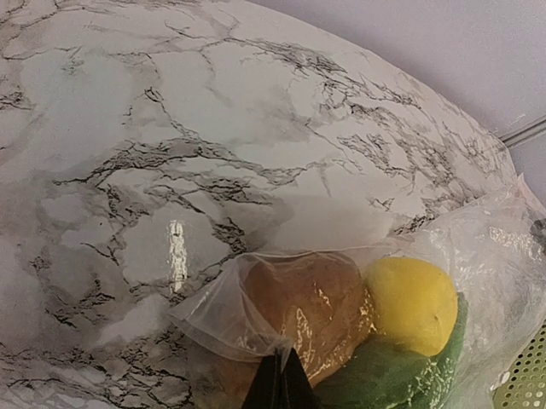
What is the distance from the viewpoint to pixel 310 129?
218mm

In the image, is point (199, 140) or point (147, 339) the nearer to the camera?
point (147, 339)

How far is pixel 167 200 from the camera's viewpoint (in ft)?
0.484

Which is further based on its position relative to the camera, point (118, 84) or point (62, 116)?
point (118, 84)

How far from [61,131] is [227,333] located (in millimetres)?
142

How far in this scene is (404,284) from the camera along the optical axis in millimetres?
160

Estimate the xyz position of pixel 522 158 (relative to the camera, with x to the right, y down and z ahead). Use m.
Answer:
(0.696, -0.149, 0.608)

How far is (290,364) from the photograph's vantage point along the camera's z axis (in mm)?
79

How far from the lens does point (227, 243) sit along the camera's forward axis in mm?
157

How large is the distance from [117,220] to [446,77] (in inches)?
20.28

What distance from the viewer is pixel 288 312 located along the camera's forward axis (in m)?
0.125

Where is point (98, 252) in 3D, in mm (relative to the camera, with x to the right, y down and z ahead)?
(-88, 21, 121)

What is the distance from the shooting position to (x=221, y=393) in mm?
128

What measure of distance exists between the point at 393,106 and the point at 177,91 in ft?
0.802

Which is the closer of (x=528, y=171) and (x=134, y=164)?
(x=134, y=164)

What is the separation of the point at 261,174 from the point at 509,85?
57.6cm

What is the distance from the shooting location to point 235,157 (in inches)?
6.95

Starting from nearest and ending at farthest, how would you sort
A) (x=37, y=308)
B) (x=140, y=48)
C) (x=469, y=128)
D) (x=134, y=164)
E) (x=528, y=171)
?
(x=37, y=308), (x=134, y=164), (x=140, y=48), (x=469, y=128), (x=528, y=171)

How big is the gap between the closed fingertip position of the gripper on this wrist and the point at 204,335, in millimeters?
57

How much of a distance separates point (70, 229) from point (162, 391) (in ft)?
0.302

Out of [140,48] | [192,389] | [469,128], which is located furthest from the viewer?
[469,128]

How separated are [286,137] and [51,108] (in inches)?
6.24

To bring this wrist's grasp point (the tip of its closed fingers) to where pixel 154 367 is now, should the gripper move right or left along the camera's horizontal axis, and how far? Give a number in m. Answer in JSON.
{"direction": "left", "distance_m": 0.061}

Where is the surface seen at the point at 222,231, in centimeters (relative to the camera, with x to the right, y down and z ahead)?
(-3.1, 1.2, 15.8)

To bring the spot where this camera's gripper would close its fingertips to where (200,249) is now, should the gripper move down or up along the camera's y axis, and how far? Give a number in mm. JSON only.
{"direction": "up", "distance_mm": 32}

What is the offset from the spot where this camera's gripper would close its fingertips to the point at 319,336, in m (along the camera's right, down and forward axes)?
(0.018, 0.005, 0.031)

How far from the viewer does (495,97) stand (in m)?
0.454
